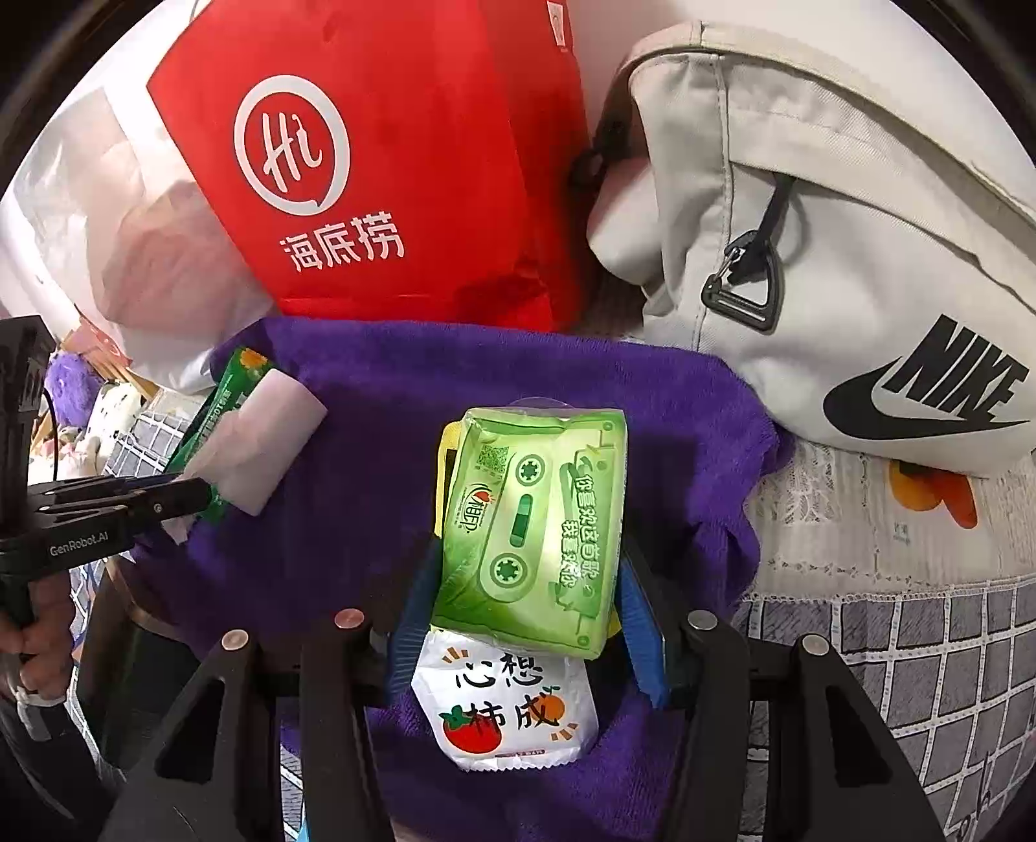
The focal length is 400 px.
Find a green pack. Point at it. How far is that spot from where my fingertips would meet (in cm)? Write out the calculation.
Where the fingertips would meet: at (530, 550), depth ≈ 12.9 cm
Green pack: at (534, 513), depth ≈ 10.9 cm
Ahead = object depth - fingertip depth = 10.9 - 12.9 = -2.0 cm
Right of the fingertips ≈ 0.1 cm
Down from the fingertips ≈ -1.7 cm
Total distance = √(ahead² + right² + down²) = √((-2.0)² + 0.1² + (-1.7)²) = 2.6 cm
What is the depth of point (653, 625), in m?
0.074
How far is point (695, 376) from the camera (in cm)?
15.5
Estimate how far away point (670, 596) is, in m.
0.083
